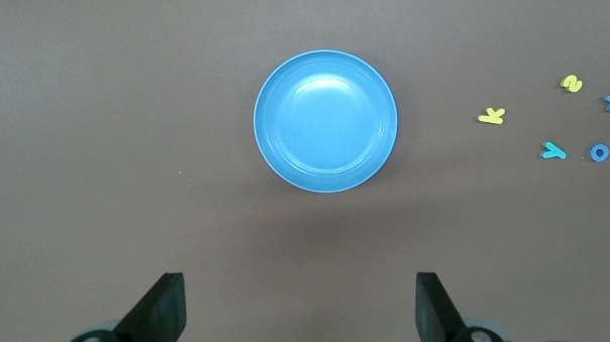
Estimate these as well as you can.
planar TCP move to the blue plate at pixel <324, 113>	0.7 cm right and 5.6 cm up
end effector to the blue plate at pixel <324, 113> axial	39.5 cm
